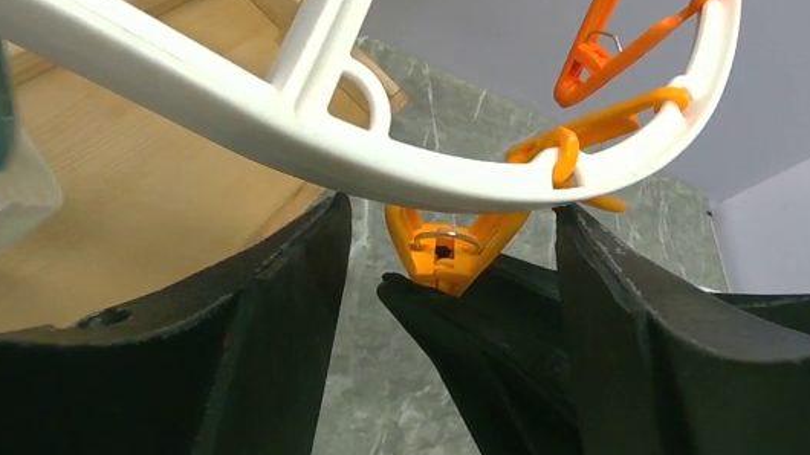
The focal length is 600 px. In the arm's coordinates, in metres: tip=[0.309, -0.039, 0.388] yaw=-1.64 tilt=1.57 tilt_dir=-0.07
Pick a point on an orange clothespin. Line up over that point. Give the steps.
Orange clothespin: at (442, 258)
Going straight down, the gripper lands at: (452, 212)
Error right in the picture ≈ 0.015 m
Error up in the picture ≈ 0.004 m
Picture right, in the arm's axes = (cos(yaw), sin(yaw)) = (cos(-1.64), sin(-1.64)) = (-0.069, -0.998)
Picture up, in the arm's axes = (-sin(yaw), cos(yaw)) = (0.998, -0.069)
Move = error right · picture right + error up · picture up = 0.015 · (-0.069, -0.998) + 0.004 · (0.998, -0.069) = (0.003, -0.015) m
Target = tip + move = (0.309, -0.039) + (0.003, -0.015) = (0.312, -0.054) m
Distance to move = √(0.003² + (-0.015)²) = 0.015 m
Lined up to begin with (within 0.02 m)? 0.015 < 0.02, so yes
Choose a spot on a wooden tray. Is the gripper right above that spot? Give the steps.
Wooden tray: at (161, 202)
Going straight down, the gripper lands at: (452, 212)
Error right in the picture ≈ -0.036 m
Error up in the picture ≈ 0.179 m
Picture right, in the arm's axes = (cos(yaw), sin(yaw)) = (cos(-1.64), sin(-1.64)) = (-0.069, -0.998)
Picture up, in the arm's axes = (-sin(yaw), cos(yaw)) = (0.998, -0.069)
Move = error right · picture right + error up · picture up = -0.036 · (-0.069, -0.998) + 0.179 · (0.998, -0.069) = (0.181, 0.024) m
Target = tip + move = (0.309, -0.039) + (0.181, 0.024) = (0.490, -0.015) m
Distance to move = √(0.181² + 0.024²) = 0.183 m
Lined up (within 0.02 m)? 0.183 ≥ 0.02, so no
